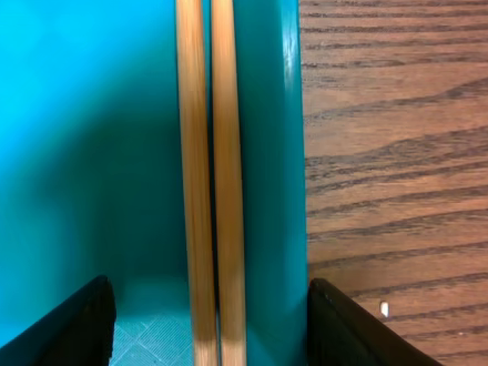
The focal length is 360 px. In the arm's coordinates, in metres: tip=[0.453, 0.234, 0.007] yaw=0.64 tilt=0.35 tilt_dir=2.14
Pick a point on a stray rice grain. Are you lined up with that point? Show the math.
Stray rice grain: at (384, 309)
Going straight down, the gripper lands at: (207, 296)
Error right in the picture ~ 0.053 m
Error up in the picture ~ -0.009 m
Picture right, in the arm's axes = (cos(yaw), sin(yaw)) = (cos(0.64), sin(0.64)) = (0.802, 0.597)
Picture up, in the arm's axes = (-sin(yaw), cos(yaw)) = (-0.597, 0.802)
Move = error right * picture right + error up * picture up = 0.053 * (0.802, 0.597) + (-0.009) * (-0.597, 0.802) = (0.048, 0.024) m
Goal = tip + move = (0.453, 0.234) + (0.048, 0.024) = (0.501, 0.258) m
Distance to move = sqrt(0.048**2 + 0.024**2) = 0.054 m
Lined up (within 0.02 m)? 0.054 >= 0.02, so no
